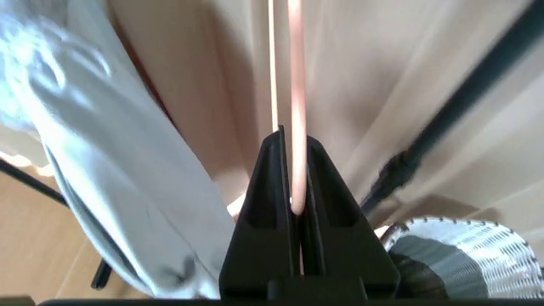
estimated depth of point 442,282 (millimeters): 812
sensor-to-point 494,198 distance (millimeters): 649
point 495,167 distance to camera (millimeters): 555
